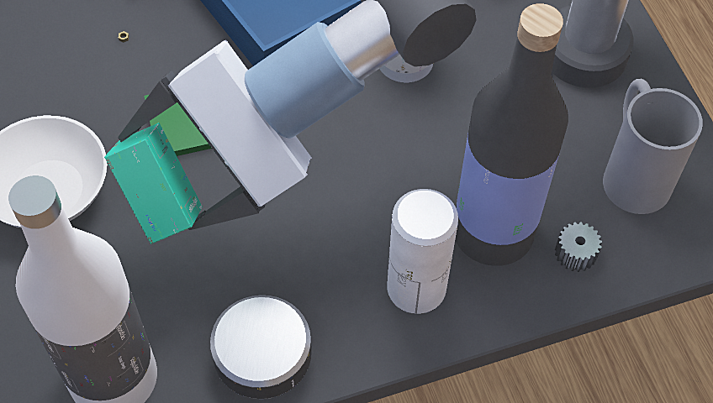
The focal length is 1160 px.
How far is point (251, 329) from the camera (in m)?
0.981
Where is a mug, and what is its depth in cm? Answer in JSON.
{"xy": [642, 162], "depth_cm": 101.5}
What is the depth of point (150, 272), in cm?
104.7
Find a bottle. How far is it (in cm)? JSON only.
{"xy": [513, 147], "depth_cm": 89.1}
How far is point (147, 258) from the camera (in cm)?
105.4
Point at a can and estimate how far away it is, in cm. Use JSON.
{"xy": [421, 250], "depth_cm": 92.3}
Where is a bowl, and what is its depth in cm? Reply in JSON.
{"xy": [54, 159], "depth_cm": 110.3}
